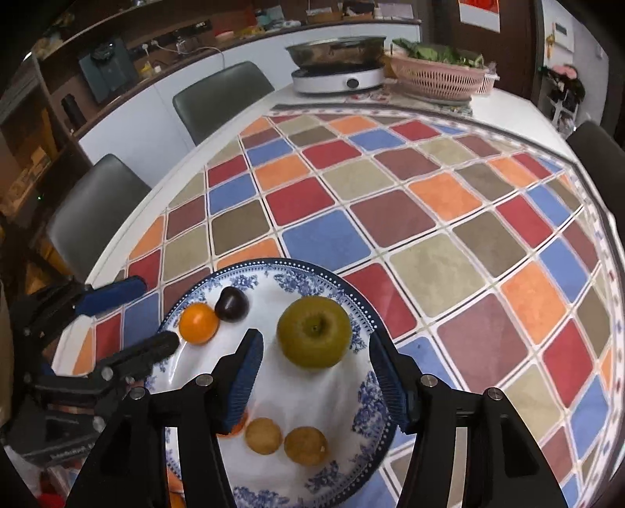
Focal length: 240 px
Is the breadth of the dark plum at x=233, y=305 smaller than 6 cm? yes
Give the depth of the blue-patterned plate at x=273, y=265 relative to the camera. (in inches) I'd say 8.2 in.
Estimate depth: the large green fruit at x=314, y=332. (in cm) The depth is 13.7 cm.
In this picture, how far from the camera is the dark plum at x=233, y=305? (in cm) It's 18.3 cm away.
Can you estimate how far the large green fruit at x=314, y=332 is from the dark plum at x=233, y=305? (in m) My estimate is 0.080 m.
